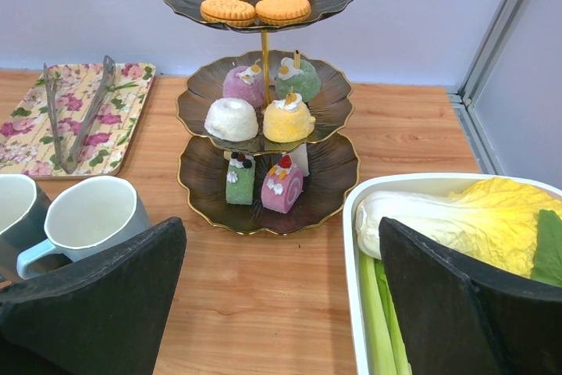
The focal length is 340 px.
### Can you tell me the distance from the gripper's fingers to the three-tier stand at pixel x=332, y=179?
32.6 centimeters, roughly.

